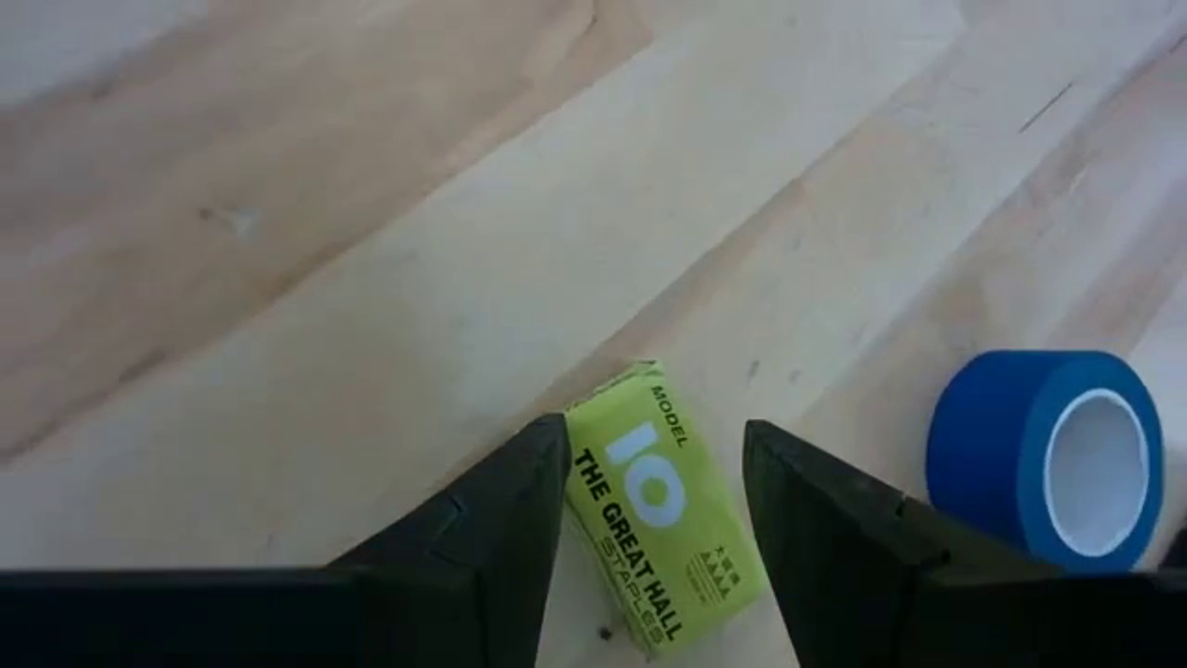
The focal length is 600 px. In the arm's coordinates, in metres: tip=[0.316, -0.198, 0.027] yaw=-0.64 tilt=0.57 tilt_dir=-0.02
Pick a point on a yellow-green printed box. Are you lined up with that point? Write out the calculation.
Yellow-green printed box: at (661, 524)
Going straight down, the gripper lands at: (649, 442)
Gap right in the image ≈ 0.001 m
Gap up in the image ≈ -0.015 m
Image right, in the arm's axes = (cos(yaw), sin(yaw)) = (cos(-0.64), sin(-0.64)) = (0.802, -0.597)
Image up, in the arm's axes = (-sin(yaw), cos(yaw)) = (0.597, 0.802)
Move = gap right × image right + gap up × image up = 0.001 × (0.802, -0.597) + (-0.015) × (0.597, 0.802) = (-0.008, -0.013) m
Target = tip + move = (0.316, -0.198) + (-0.008, -0.013) = (0.308, -0.211) m
Length of the move = √((-0.008)² + (-0.013)²) = 0.015 m
Lined up (within 0.02 m)? 0.015 < 0.02, so yes
